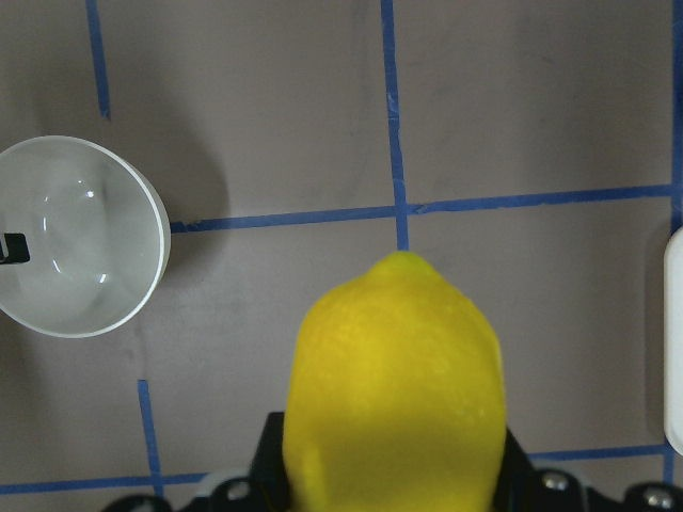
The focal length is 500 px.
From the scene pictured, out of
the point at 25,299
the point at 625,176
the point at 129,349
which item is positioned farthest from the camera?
the point at 129,349

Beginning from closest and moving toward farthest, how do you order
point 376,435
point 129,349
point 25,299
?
point 376,435 < point 25,299 < point 129,349

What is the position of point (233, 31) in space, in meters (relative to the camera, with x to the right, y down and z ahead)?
(-0.091, -0.186, 0.410)

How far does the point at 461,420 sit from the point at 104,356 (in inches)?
16.52

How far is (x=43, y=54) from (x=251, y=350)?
12.13 inches

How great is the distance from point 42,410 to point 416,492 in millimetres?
466

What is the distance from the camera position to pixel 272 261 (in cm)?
43.8

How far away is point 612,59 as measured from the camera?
40.8 cm

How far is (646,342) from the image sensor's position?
17.48 inches

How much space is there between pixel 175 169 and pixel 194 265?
0.279ft

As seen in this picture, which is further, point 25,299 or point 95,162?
point 95,162

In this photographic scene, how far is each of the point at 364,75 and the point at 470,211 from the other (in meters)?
0.146

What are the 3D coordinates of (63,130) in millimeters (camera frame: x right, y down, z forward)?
(-241, -108, 426)

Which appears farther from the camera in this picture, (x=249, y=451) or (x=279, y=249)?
(x=249, y=451)

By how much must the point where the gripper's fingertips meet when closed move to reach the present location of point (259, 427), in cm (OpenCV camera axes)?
(-9.0, 10.2, 30.3)

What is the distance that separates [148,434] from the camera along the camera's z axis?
46.6cm

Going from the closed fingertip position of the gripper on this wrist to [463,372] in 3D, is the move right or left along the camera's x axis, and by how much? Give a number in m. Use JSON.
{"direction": "right", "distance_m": 0.018}

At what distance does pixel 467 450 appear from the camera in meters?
0.121

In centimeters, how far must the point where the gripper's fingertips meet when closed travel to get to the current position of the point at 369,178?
29.4

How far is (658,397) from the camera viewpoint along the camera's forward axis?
45.2 cm

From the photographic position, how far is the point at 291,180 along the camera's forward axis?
16.82 inches

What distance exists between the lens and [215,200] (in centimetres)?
43.1

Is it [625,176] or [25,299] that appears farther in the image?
[625,176]

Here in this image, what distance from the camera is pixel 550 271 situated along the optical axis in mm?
436

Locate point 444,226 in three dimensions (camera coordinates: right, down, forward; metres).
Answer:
(0.087, -0.026, 0.431)

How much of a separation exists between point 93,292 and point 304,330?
0.369 meters

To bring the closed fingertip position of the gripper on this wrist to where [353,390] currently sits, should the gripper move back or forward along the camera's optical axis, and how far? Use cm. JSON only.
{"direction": "back", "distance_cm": 3.7}
